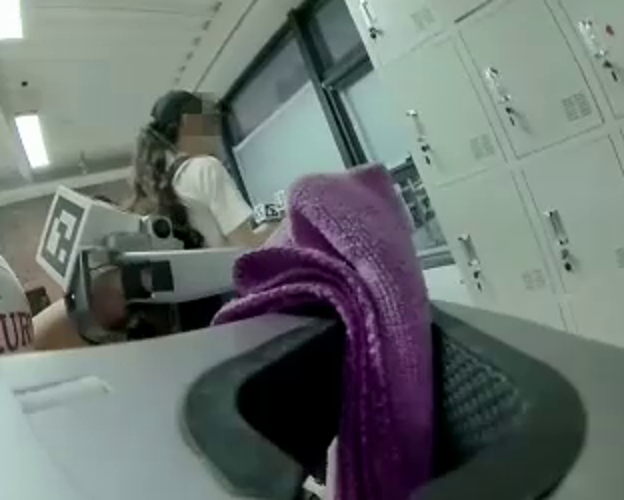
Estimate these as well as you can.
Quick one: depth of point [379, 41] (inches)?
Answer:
33.7 inches
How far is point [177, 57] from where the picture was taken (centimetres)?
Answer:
293.1 centimetres
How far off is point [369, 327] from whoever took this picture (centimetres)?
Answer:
8.6 centimetres
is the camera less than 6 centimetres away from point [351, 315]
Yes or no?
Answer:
No
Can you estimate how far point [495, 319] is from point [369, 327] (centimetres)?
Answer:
4.0 centimetres
